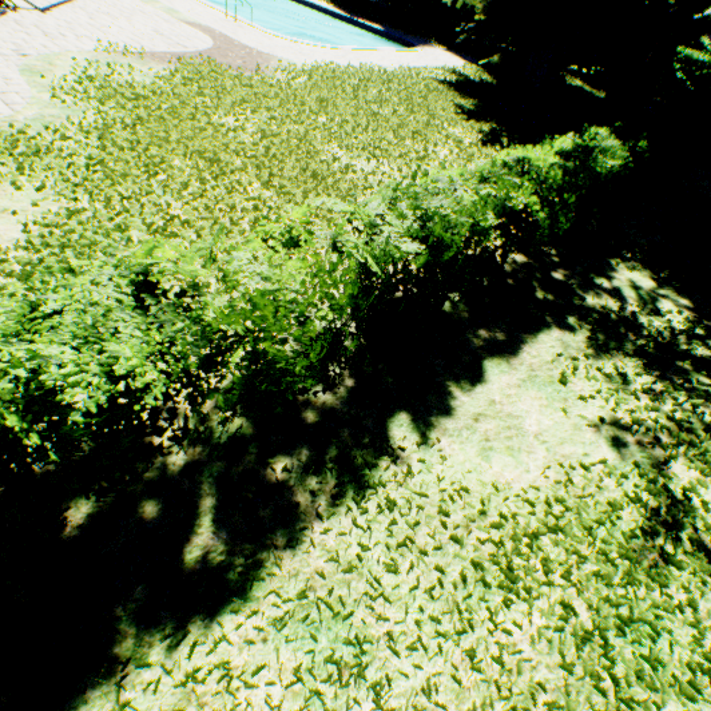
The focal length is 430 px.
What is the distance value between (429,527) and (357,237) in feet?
17.4

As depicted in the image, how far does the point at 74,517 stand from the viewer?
3581 mm

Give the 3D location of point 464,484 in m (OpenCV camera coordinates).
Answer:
(1.10, 1.28, 4.27)

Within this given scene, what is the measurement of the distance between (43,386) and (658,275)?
1030 centimetres

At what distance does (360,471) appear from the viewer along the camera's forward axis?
4.24 m

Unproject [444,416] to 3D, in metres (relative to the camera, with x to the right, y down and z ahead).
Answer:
(1.04, 0.70, 4.92)

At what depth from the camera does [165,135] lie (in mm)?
8953

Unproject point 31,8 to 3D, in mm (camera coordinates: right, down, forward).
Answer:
(-10760, -11567, 14278)

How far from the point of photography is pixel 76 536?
3480mm

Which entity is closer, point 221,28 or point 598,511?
point 598,511

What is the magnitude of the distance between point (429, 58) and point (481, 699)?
2613cm

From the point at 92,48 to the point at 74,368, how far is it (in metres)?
14.7

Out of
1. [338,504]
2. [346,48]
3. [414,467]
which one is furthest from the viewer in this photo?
[346,48]

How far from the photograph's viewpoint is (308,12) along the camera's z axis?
93.1ft

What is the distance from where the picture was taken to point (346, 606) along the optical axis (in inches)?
131

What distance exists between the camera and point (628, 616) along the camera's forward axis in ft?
11.0

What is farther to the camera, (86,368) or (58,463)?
(58,463)

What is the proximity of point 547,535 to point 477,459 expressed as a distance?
37.0 inches

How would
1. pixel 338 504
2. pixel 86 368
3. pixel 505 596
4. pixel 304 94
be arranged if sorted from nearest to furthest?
pixel 86 368
pixel 505 596
pixel 338 504
pixel 304 94

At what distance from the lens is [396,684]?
9.72 feet

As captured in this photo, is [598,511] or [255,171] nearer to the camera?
[598,511]

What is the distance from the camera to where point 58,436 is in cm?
273

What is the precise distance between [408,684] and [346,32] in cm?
3322
